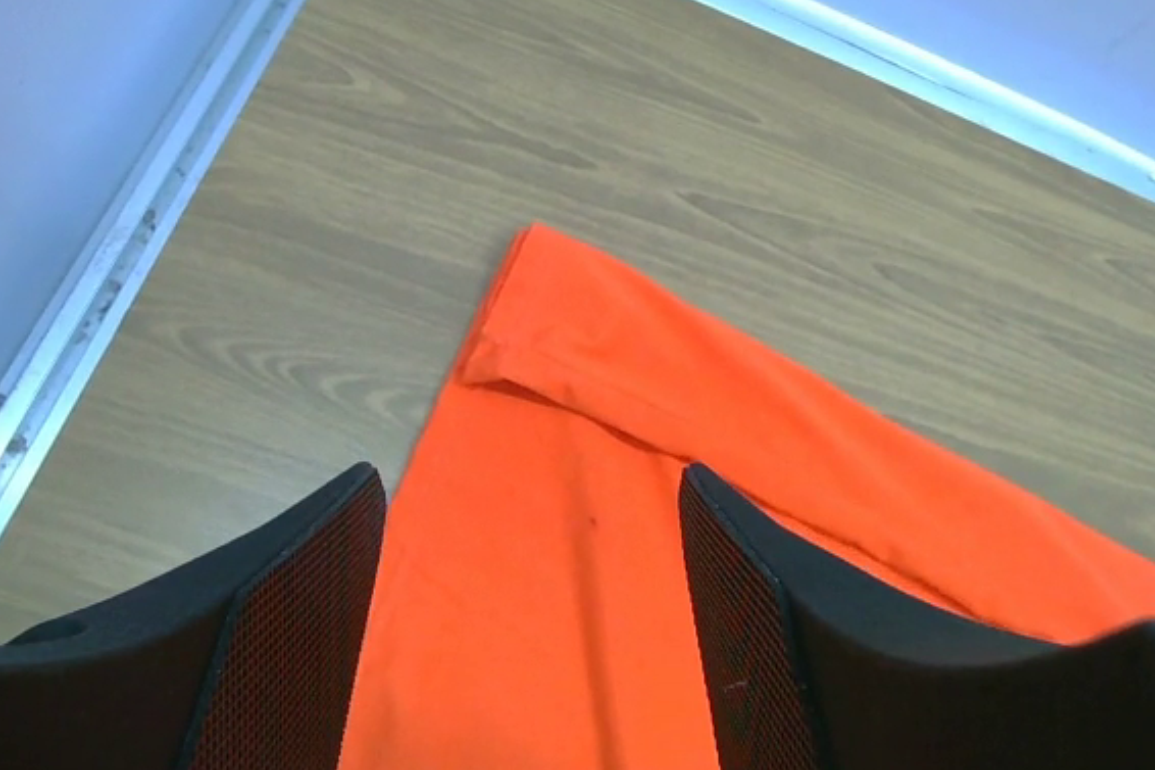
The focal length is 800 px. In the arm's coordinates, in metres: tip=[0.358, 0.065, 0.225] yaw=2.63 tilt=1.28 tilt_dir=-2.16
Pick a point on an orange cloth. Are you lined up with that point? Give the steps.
Orange cloth: pixel (529, 722)
Where the gripper would land if lowered straight down: (429, 606)
Error right in the image ≈ 0.044 m
Error up in the image ≈ -0.046 m
Image right, in the arm's axes = (cos(yaw), sin(yaw)) = (cos(2.63), sin(2.63)) = (-0.872, 0.490)
Image up, in the arm's axes = (-sin(yaw), cos(yaw)) = (-0.490, -0.872)
Move = error right × image right + error up × image up = 0.044 × (-0.872, 0.490) + (-0.046) × (-0.490, -0.872) = (-0.016, 0.062) m
Goal = tip + move = (0.358, 0.065) + (-0.016, 0.062) = (0.342, 0.127) m
Length of the move = √((-0.016)² + 0.062²) = 0.064 m
Lined up (within 0.02 m)? 0.064 ≥ 0.02, so no
